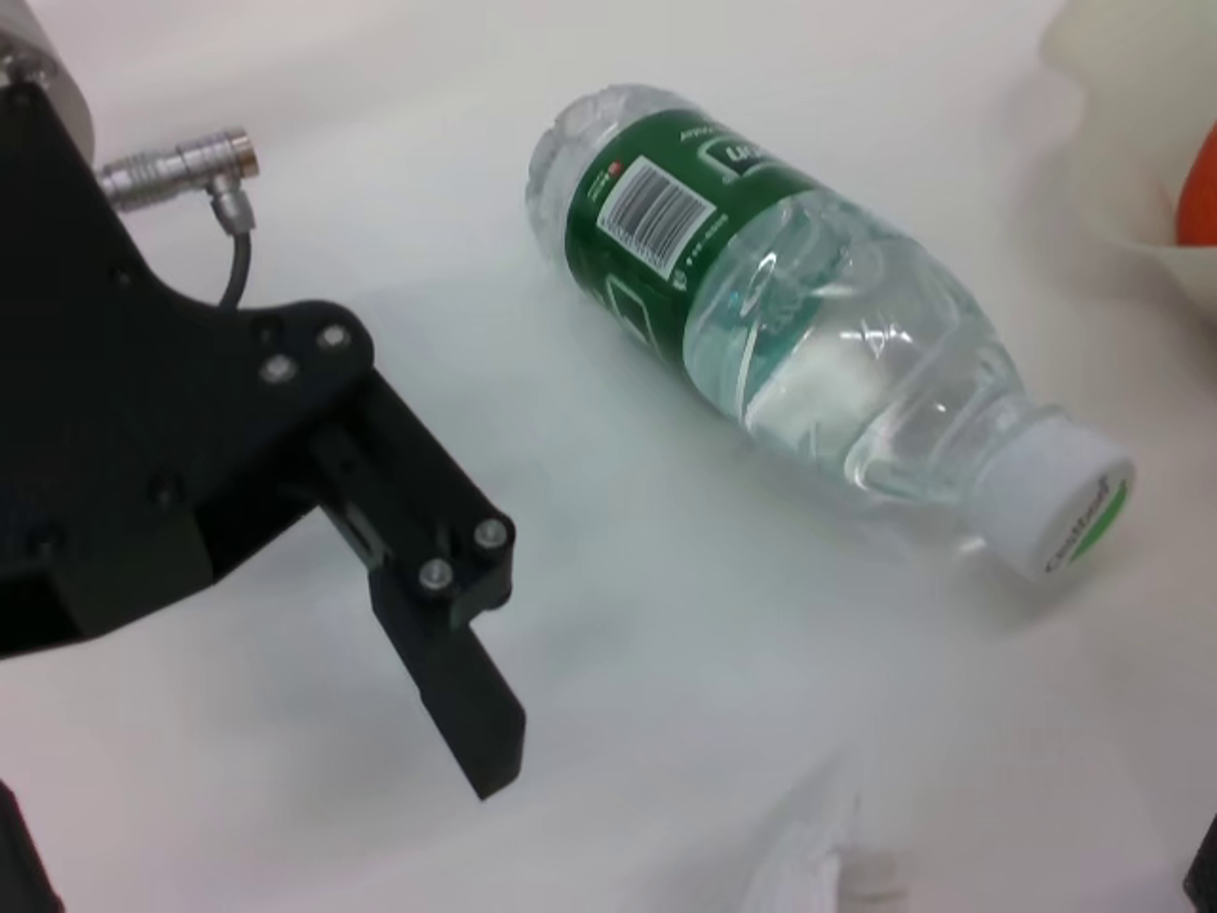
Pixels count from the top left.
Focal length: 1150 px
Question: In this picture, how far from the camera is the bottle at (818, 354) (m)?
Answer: 0.255 metres.

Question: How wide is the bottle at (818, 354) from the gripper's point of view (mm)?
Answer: 58 millimetres.

